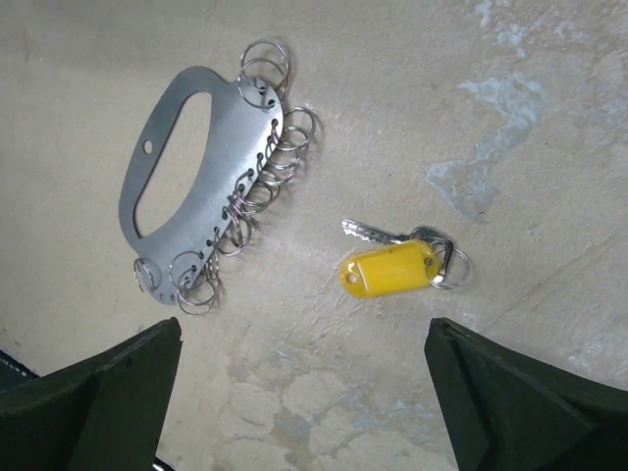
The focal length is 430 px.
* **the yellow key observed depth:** 19.6 centimeters
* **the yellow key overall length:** 4.7 centimeters
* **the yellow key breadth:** 2.2 centimeters
